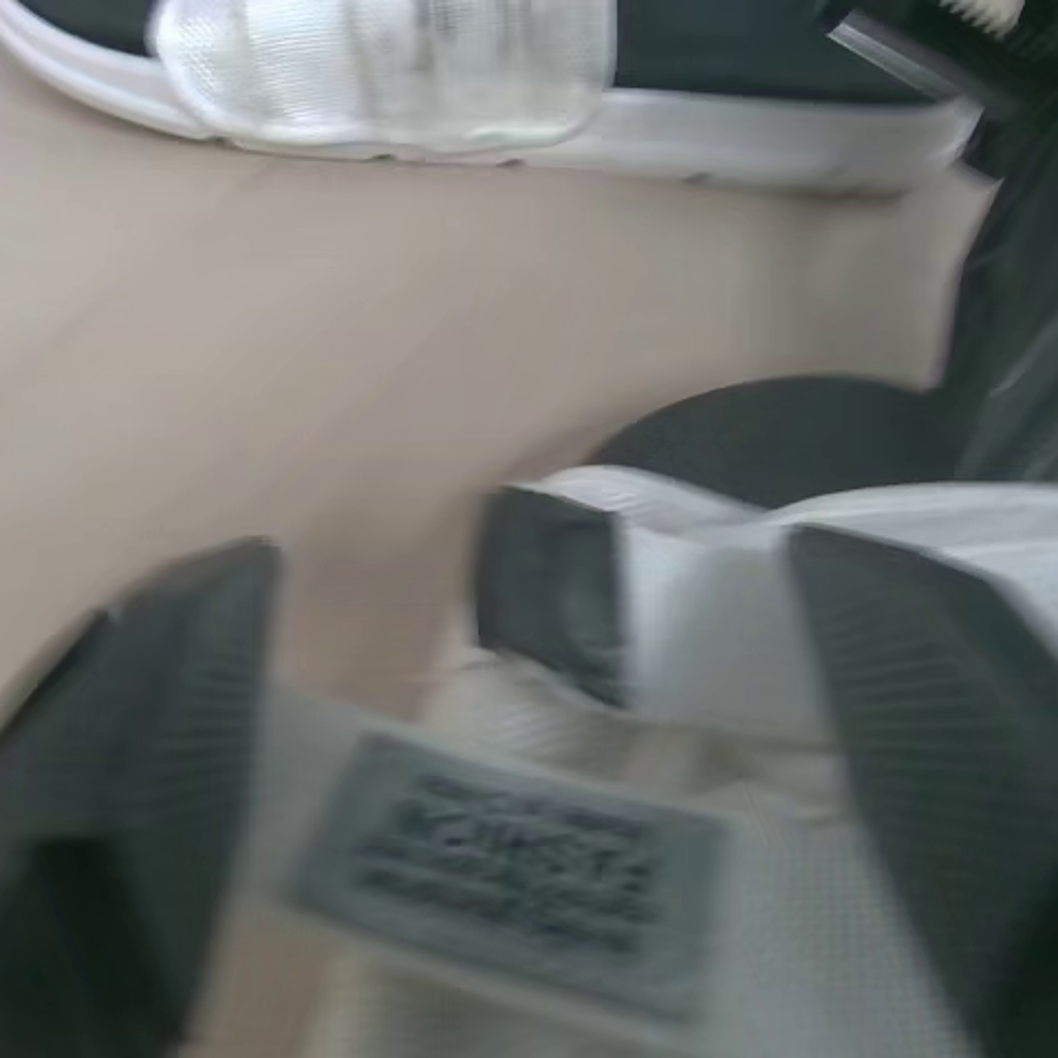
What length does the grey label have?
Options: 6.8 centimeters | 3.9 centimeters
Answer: 3.9 centimeters
